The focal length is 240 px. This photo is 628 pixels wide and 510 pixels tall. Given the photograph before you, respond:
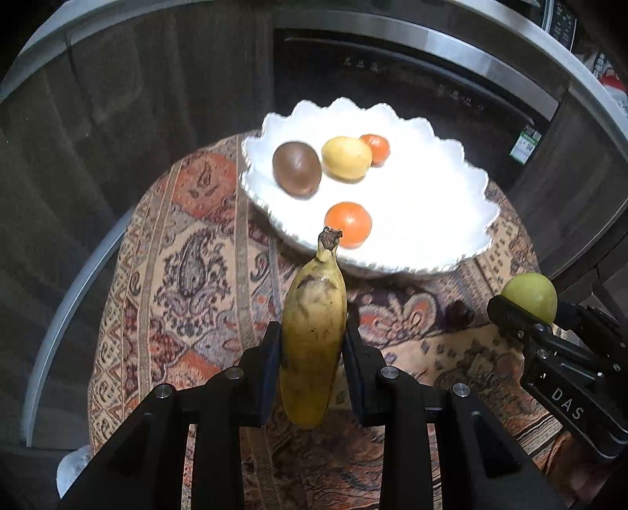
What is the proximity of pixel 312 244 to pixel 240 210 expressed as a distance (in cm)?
13.0

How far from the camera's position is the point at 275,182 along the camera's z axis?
9.82 inches

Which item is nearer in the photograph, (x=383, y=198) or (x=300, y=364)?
(x=300, y=364)

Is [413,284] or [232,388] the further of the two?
[413,284]

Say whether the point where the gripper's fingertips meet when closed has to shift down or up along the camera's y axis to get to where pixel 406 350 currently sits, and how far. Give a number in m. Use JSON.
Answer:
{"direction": "down", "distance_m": 0.039}

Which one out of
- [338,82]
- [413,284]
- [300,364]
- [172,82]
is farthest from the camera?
[338,82]

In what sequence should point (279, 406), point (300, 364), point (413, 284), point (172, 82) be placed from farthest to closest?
point (172, 82), point (413, 284), point (279, 406), point (300, 364)

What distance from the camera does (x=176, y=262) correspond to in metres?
0.22

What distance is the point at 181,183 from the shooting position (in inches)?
11.31

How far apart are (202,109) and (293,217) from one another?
0.35 metres

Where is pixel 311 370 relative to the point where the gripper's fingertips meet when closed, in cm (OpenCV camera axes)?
(0.1, 1.3, -2.7)

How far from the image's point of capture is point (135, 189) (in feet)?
1.05

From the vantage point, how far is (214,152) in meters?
0.32

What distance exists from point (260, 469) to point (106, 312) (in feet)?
0.72

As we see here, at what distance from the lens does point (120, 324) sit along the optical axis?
0.18 meters

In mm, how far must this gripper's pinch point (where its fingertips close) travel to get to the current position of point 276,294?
89

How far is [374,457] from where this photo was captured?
143mm

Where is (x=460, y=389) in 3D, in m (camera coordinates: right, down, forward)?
(0.051, 0.042, 0.063)

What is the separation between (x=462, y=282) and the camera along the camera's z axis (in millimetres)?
230

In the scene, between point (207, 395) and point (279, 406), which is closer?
point (207, 395)

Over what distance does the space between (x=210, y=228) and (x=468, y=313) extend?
278mm

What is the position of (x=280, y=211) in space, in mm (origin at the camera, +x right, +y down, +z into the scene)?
(-30, -54, 231)

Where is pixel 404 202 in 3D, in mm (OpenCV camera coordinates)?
(116, -80, 276)

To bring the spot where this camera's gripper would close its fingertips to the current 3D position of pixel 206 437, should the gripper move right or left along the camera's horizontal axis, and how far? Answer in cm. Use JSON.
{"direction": "left", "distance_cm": 2.7}

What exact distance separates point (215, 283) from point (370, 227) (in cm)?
15.4

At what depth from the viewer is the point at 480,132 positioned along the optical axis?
1.087ft

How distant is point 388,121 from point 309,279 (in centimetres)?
31.6
